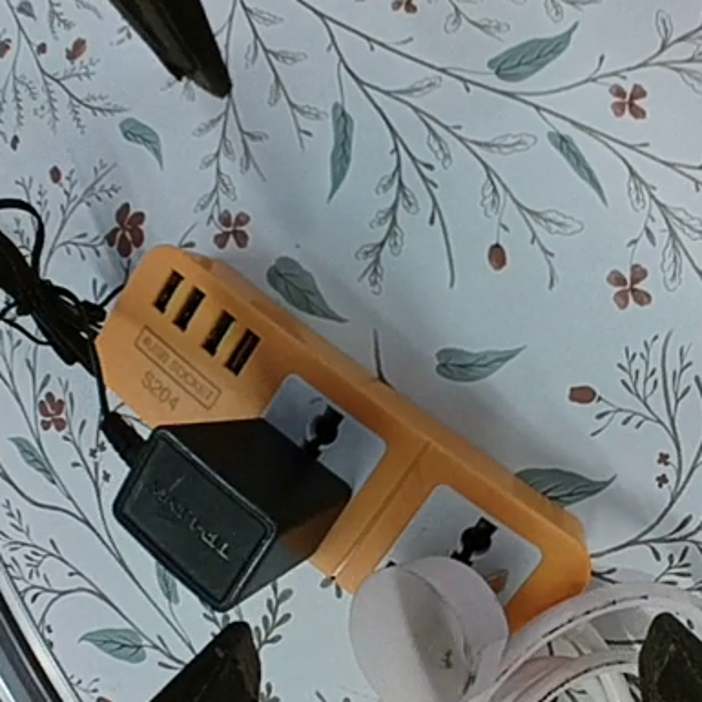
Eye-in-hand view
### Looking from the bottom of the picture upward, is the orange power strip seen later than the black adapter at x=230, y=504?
Yes.

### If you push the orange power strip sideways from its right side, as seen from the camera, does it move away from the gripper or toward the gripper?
Away from the gripper.

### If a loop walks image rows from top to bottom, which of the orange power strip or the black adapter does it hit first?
The orange power strip.

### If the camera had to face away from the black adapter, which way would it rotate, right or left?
Right.

